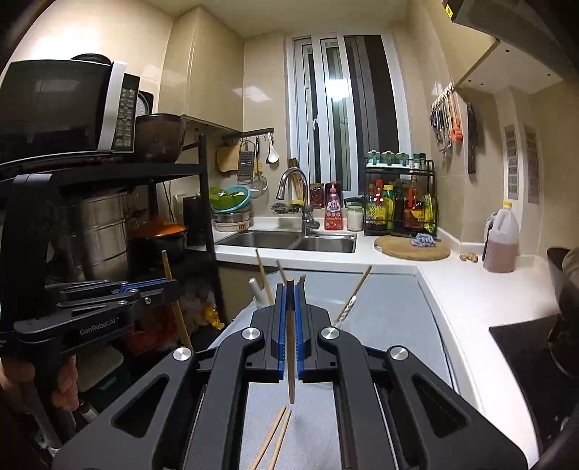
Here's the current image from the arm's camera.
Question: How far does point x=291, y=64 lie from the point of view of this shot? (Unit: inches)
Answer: 48.0 inches

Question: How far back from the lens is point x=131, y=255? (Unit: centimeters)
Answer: 61.0 centimeters

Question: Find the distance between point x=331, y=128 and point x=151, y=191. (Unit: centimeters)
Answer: 112.7 centimeters

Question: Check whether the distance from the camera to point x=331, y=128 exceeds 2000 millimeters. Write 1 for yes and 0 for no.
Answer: 0

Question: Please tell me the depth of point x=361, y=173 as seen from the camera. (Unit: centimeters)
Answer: 129.1 centimeters

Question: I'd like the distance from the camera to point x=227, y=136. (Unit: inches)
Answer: 55.3 inches

